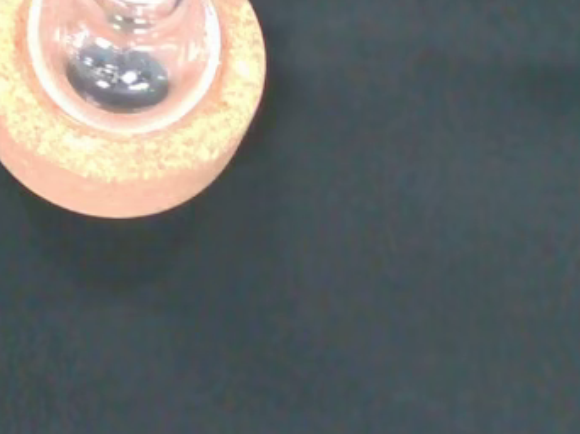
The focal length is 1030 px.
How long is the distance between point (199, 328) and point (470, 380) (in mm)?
82

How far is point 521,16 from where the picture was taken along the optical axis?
13.72 inches

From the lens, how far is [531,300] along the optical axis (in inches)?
12.50

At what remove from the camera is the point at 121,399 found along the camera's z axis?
0.280 m

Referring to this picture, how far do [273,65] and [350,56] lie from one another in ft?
0.084

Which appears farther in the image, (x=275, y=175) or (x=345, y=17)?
(x=345, y=17)

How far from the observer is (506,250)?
1.052 feet

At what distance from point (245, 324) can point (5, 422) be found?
0.225ft

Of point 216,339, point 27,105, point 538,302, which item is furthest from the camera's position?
point 538,302

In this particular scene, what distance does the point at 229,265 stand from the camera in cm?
29.8

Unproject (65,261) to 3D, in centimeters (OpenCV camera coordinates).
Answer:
(-6.2, 1.2, 28.7)

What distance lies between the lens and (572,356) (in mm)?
315

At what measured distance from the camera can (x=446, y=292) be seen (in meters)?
0.312

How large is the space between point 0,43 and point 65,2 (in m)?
0.021

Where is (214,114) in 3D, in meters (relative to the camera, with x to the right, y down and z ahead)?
(-0.020, -0.028, 0.279)

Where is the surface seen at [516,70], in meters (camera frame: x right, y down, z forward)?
(0.075, -0.049, 0.342)

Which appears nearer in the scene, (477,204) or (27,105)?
(27,105)

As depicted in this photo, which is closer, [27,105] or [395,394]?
[27,105]

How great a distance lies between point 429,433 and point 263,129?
10.2cm

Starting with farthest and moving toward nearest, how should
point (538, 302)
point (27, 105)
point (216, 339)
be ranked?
1. point (538, 302)
2. point (216, 339)
3. point (27, 105)

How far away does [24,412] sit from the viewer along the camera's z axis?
27.3 cm

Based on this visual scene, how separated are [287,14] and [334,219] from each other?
0.226 ft

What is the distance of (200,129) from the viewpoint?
0.277 metres
